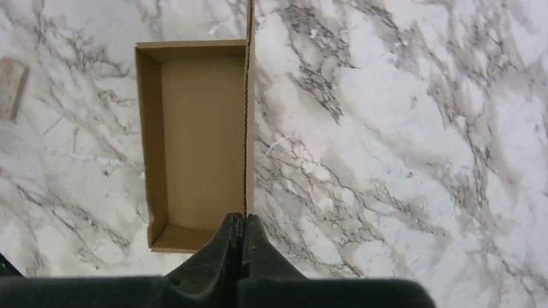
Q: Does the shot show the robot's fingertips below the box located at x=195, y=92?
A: Yes.
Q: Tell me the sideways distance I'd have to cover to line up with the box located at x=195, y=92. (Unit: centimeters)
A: 5.3 centimeters to the left, approximately.
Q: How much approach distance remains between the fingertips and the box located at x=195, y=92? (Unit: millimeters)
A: 178 millimeters along the approach axis.
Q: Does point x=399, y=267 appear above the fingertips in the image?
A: No.
